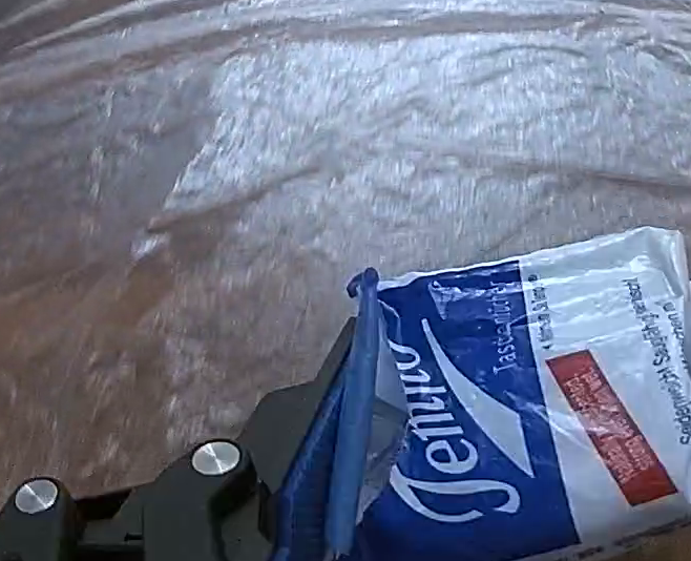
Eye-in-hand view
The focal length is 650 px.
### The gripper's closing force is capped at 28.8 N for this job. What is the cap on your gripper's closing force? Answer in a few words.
28.8 N

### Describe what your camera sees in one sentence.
A dark gripper with a blue finger is at a blue and white plastic packet with a red label, which lies on a brown surface covered in shiny, wrinkled clear plastic.

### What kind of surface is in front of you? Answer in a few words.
A brown surface under wrinkled clear plastic

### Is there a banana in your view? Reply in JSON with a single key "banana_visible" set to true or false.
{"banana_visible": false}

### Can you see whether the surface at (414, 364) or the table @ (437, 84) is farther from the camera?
the table @ (437, 84)

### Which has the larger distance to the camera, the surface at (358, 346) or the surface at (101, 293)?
the surface at (101, 293)

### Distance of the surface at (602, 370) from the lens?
8.8 cm

